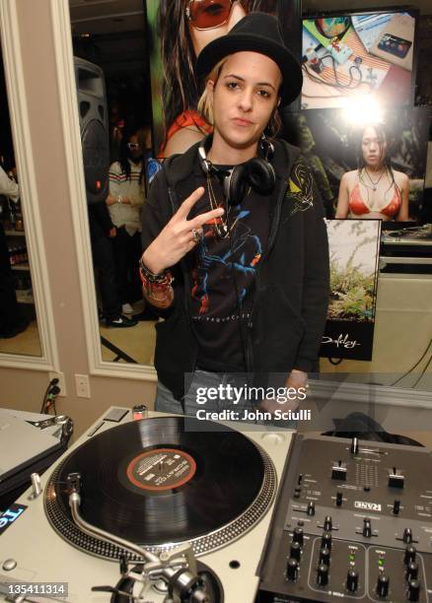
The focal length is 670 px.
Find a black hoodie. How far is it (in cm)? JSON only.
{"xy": [274, 283], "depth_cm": 139.5}
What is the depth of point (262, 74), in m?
1.357
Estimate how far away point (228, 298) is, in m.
1.396
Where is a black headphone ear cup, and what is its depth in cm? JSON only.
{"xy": [236, 184], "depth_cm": 132.3}
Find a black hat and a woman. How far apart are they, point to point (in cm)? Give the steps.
Black hat: pixel (259, 42), depth ≈ 132.4 cm
Woman: pixel (238, 232), depth ≈ 138.8 cm
Offset in the image plane ≈ 37.1 cm
Depth offset = 138.8 − 132.4 = 6.4 cm
Distance = √(offset in the image plane² + depth offset²) = √(37.1² + 6.4²) = 37.6 cm
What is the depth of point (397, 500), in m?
0.989
